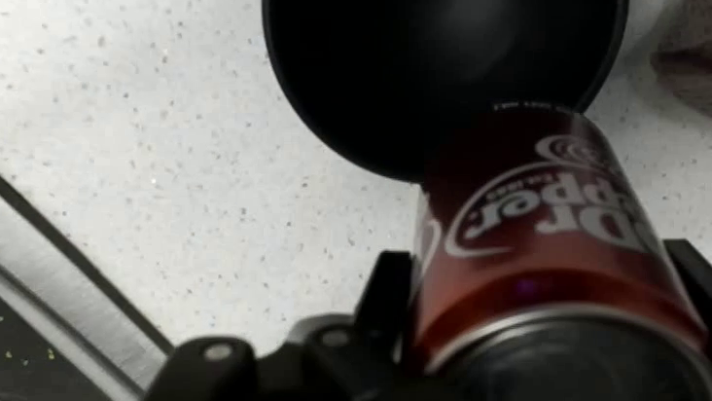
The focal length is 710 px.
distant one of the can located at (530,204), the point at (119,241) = point at (119,241)
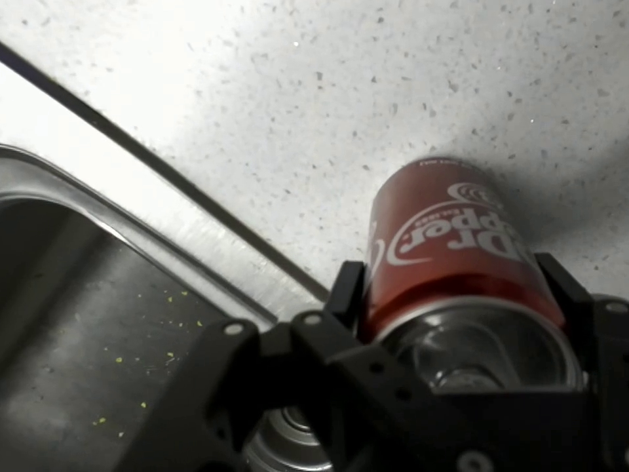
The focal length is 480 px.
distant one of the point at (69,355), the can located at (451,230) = point at (69,355)
